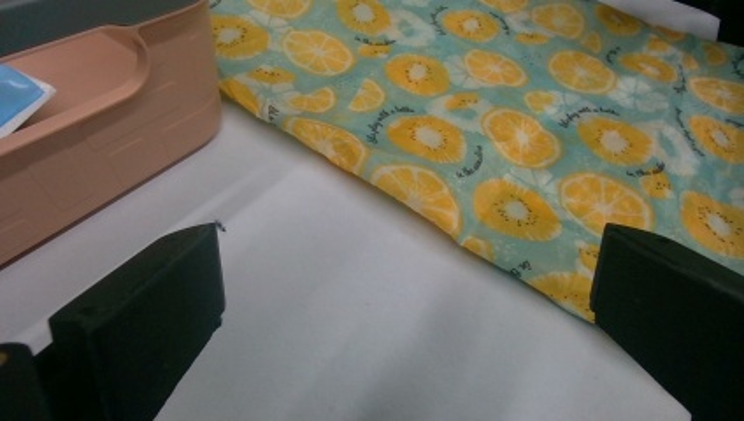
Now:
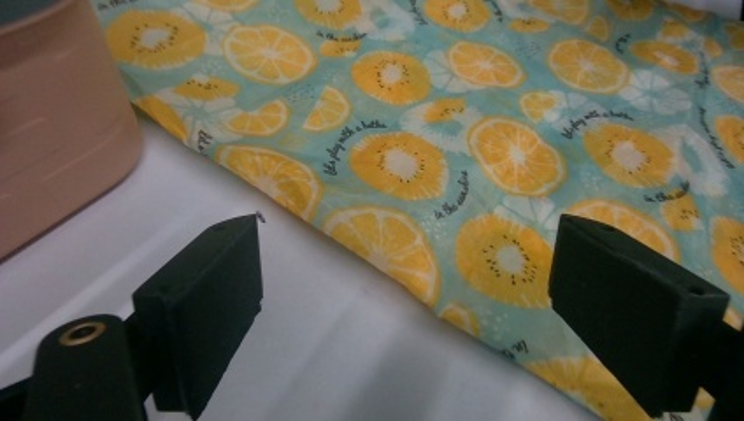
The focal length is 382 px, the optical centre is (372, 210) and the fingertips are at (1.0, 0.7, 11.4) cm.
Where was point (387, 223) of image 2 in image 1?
[421, 176]
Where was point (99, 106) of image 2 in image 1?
[205, 78]
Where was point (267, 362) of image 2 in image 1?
[327, 273]
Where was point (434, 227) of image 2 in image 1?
[456, 182]
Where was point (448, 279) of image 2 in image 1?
[468, 220]
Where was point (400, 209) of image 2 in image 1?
[430, 168]
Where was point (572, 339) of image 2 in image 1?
[565, 261]
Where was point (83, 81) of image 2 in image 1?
[200, 57]
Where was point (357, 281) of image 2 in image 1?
[394, 220]
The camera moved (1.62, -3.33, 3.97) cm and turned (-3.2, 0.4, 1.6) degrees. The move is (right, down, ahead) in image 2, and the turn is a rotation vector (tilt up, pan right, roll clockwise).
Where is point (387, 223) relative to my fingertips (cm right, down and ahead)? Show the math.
In image 1: (421, 176)
Lens distortion: small
With the camera's turn undone = (421, 176) rotated by (3.2, -0.4, -1.6) degrees = (417, 153)
Disparity in y = 153 - 223 = -70 px
Pixels from centre = 153 - 210 = -57 px
Depth = (focal length · move down - pixels from centre · move ahead) / disparity = (382 · (-3.33) - (-57) · 3.97) / (-70) = (-1272.06 - (-226.29)) / (-70) = -1045.77 / (-70) = 14.9 cm
Right of the camera = (x - centre x) · depth / focal length = (387 - 372) · 14.9 / 382 = 0.6 cm
Down from the camera = (y - centre y) · depth / focal length = (223 - 210) · 14.9 / 382 = 0.5 cm
Offset = (right, down, depth) - fingertips = (0.6, 0.5, 14.9) - (1.0, 0.7, 11.4) = (-0.4, -0.2, 3.5) cm
Between the fingers? no
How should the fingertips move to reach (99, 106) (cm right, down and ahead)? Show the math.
In image 1: (205, 78)
Lens distortion: small
With the camera's turn undone = (205, 78) rotated by (3.2, -0.4, -1.6) degrees = (194, 58)
Disparity in x = 194 - 99 = 95 px
Pixels from centre = 194 - 372 = -178 px
Depth = (focal length · move right - pixels from centre · move ahead) / disparity = (382 · 1.62 - (-178) · 3.97) / 95 = (618.84 - (-706.66)) / 95 = 1325.5 / 95 = 14.0 cm
Right of the camera = (x - centre x) · depth / focal length = (99 - 372) · 14.0 / 382 = -10.0 cm
Down from the camera = (y - centre y) · depth / focal length = (106 - 210) · 14.0 / 382 = -3.8 cm
Offset = (right, down, depth) - fingertips = (-10.0, -3.8, 14.0) - (1.0, 0.7, 11.4) = (-11.0, -4.5, 2.6) cm
Between the fingers? no
